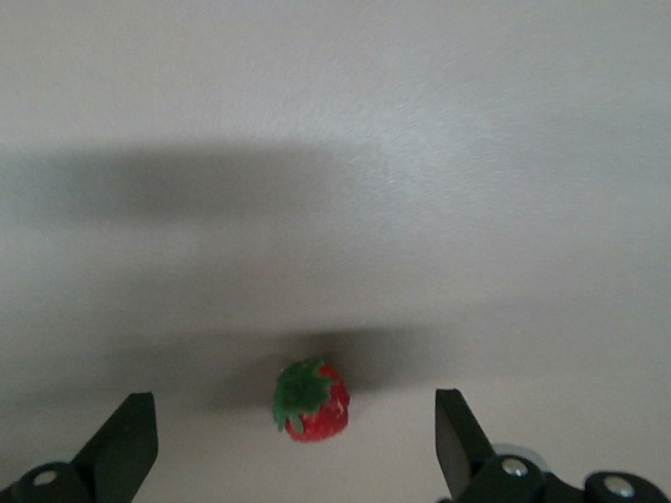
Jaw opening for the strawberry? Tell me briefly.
A grasp on the strawberry requires a jaw opening of about 0.030 m.
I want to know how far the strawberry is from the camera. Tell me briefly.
The distance between the lens and the strawberry is 0.190 m.
